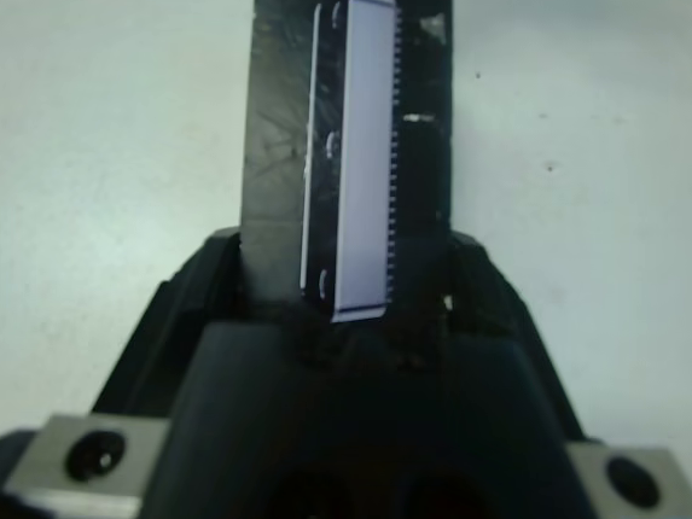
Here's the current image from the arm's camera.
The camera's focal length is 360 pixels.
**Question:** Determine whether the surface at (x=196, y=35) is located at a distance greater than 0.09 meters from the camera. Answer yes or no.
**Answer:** Yes.

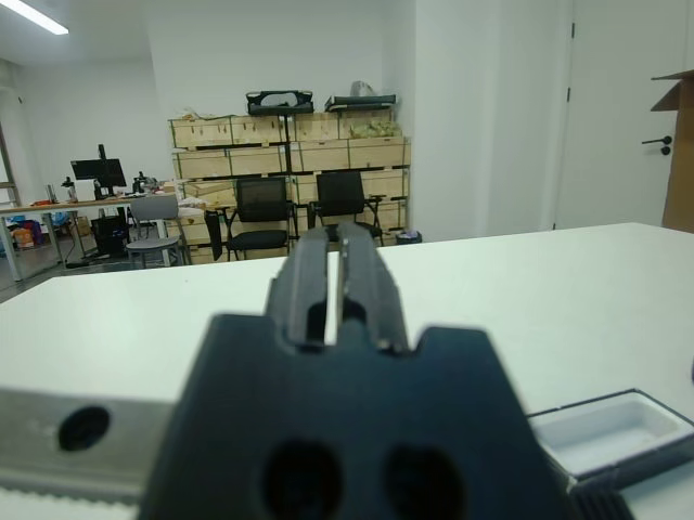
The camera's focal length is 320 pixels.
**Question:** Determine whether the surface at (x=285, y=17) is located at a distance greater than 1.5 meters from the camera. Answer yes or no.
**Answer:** Yes.

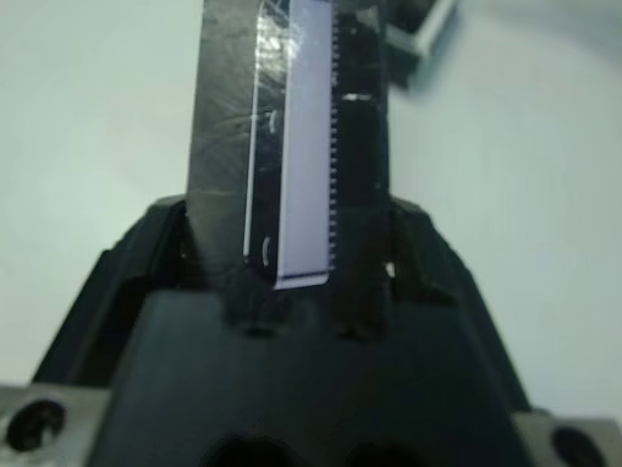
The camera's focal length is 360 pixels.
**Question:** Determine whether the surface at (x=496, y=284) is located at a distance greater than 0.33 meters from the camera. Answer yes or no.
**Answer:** No.

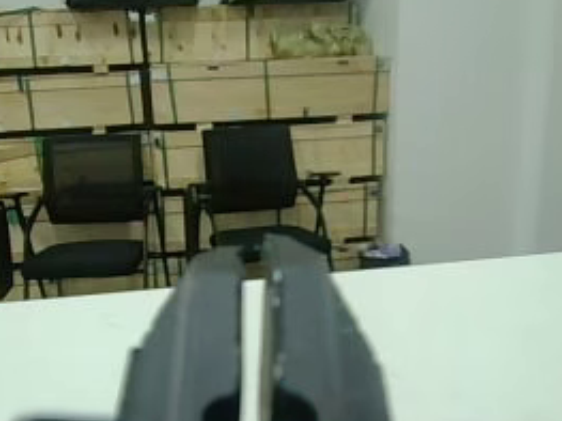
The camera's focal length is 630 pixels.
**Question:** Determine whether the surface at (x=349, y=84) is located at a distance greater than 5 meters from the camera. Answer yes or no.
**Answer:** No.

